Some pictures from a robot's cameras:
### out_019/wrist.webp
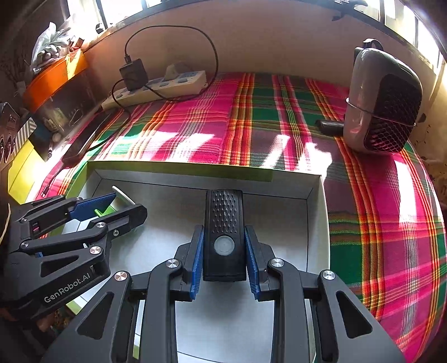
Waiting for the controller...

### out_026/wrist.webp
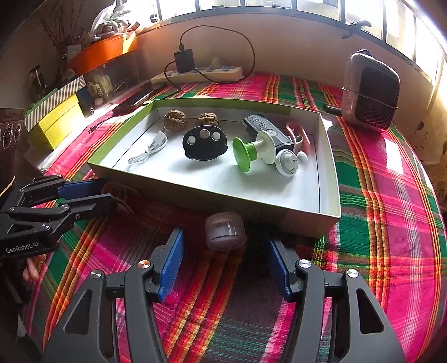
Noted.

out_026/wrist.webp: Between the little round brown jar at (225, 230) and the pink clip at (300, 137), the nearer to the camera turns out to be the little round brown jar.
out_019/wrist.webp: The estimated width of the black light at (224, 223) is 2.7 centimetres.
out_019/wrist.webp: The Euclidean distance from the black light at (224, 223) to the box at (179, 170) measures 5.9 centimetres.
